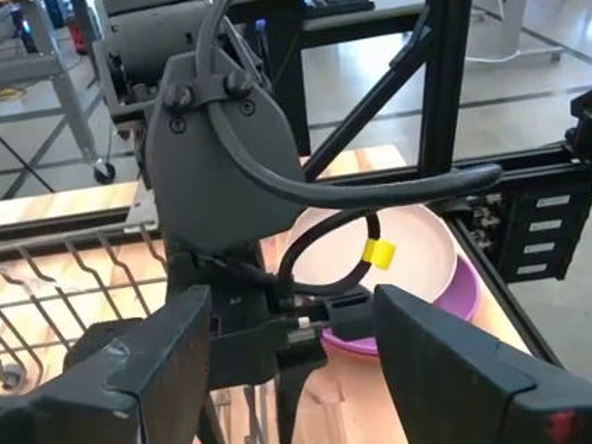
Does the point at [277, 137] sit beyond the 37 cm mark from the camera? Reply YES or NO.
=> NO
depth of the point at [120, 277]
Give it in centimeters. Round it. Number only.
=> 59
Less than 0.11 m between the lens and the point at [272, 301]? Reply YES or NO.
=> NO
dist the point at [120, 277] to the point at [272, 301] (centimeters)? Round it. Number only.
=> 43
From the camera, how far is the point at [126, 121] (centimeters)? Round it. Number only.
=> 21
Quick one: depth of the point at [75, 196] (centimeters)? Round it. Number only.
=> 76
